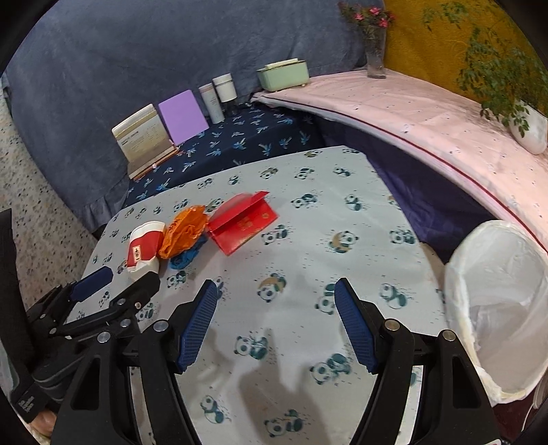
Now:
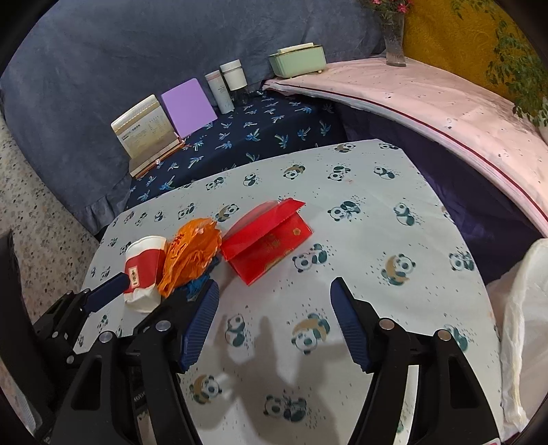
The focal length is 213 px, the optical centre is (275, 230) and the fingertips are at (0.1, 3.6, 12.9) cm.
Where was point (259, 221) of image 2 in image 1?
[236, 207]
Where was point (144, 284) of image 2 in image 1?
[146, 258]
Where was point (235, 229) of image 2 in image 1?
[218, 213]
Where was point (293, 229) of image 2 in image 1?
[263, 214]
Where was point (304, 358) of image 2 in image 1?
[267, 305]
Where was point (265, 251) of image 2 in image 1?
[241, 229]
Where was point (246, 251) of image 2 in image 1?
[227, 229]
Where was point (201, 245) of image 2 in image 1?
[193, 222]
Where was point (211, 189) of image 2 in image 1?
[202, 188]
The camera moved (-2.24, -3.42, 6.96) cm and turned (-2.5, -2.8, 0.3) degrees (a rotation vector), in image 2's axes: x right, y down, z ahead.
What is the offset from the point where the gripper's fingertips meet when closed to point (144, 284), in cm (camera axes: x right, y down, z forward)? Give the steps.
Match in image 1: (146, 258)
Lens distortion: too large to triangulate
Depth ≈ 21.1 cm
Right of the camera ≈ -15.4 cm
Down from the camera ≈ 6.4 cm
Offset = (right, down, depth) - fingertips = (-15.4, 6.4, 21.1) - (0.1, 3.6, 12.9) = (-15.5, 2.8, 8.2) cm
Is that point where the fingertips would close? no
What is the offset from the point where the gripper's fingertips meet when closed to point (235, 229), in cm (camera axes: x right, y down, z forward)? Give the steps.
Match in image 1: (218, 213)
Lens distortion: small
With the camera's turn undone = (218, 213) rotated by (2.5, 2.8, -0.3) degrees = (229, 204)
Parallax in y = 204 - 229 = -25 px
Pixels from centre = 204 - 230 = -26 px
Depth = (focal length · move down - pixels from centre · move ahead) / parallax = (213 · (-3.42) - (-26) · 6.96) / (-25) = (-728.46 - (-180.96)) / (-25) = -547.5 / (-25) = 21.9 cm
Right of the camera = (x - centre x) · depth / focal length = (235 - 275) · 21.9 / 213 = -4.1 cm
Down from the camera = (y - centre y) · depth / focal length = (229 - 230) · 21.9 / 213 = -0.1 cm
Offset = (right, down, depth) - fingertips = (-4.1, -0.1, 21.9) - (0.1, 3.6, 12.9) = (-4.2, -3.7, 9.0) cm
Is that point where the fingertips would close? no
